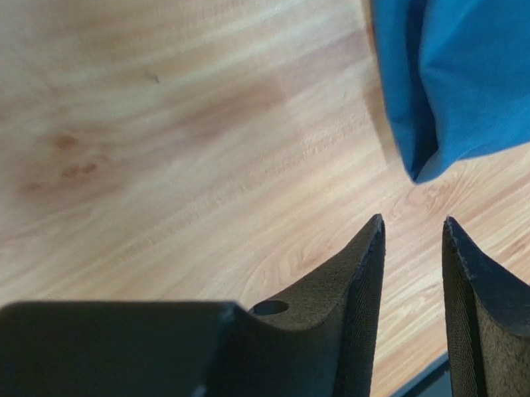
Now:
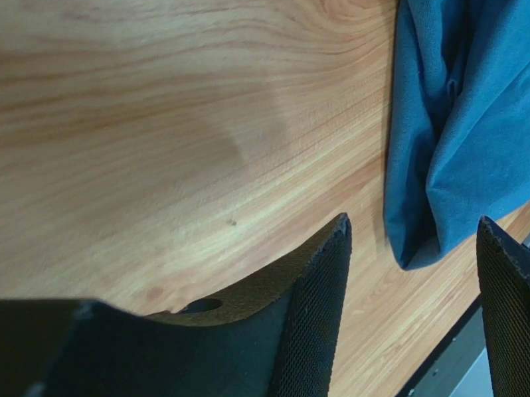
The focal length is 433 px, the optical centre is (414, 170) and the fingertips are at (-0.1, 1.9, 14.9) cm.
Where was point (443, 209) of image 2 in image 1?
[442, 97]
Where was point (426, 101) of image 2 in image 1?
out of view
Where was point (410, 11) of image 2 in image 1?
out of view
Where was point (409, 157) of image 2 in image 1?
[403, 31]
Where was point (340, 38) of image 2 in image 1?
out of view
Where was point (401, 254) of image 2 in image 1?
[412, 164]
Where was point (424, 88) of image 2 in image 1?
out of view
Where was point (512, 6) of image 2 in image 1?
out of view
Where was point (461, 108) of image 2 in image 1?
out of view
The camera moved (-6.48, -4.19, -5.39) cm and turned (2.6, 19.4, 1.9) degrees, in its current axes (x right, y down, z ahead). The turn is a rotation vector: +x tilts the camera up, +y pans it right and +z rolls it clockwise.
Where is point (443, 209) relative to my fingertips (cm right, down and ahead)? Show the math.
Same point in image 1: (442, 97)
Lens distortion: small
Without the rotation = (442, 97) rotated by (-2.6, -19.4, -1.9) degrees = (290, 117)
Disparity in x = 290 - 443 = -153 px
Pixels from centre = 290 - 414 = -124 px
Depth = (focal length * move right - pixels from centre * move ahead) / disparity = (433 * (-6.48) - (-124) * (-5.39)) / (-153) = (-2805.84 - 668.36) / (-153) = -3474.2 / (-153) = 22.7 cm
Right of the camera = (x - centre x) * depth / focal length = (443 - 414) * 22.7 / 433 = 1.5 cm
Down from the camera = (y - centre y) * depth / focal length = (209 - 170) * 22.7 / 433 = 2.0 cm
Offset = (right, down, depth) - fingertips = (1.5, 2.0, 22.7) - (-0.1, 1.9, 14.9) = (1.6, 0.1, 7.8) cm
Would the fingertips close on that exact spot? no
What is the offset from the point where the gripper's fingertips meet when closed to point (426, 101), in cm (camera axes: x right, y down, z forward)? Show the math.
Same point in image 1: out of view, so can't triangulate
Depth by eye: about 21.0 cm
Right of the camera = (x - centre x) * depth / focal length = (426 - 414) * 21.0 / 433 = 0.6 cm
Down from the camera = (y - centre y) * depth / focal length = (101 - 170) * 21.0 / 433 = -3.3 cm
Offset = (right, down, depth) - fingertips = (0.6, -3.3, 21.0) - (-0.1, 1.9, 14.9) = (0.7, -5.2, 6.1) cm
Would the fingertips close on that exact spot? no
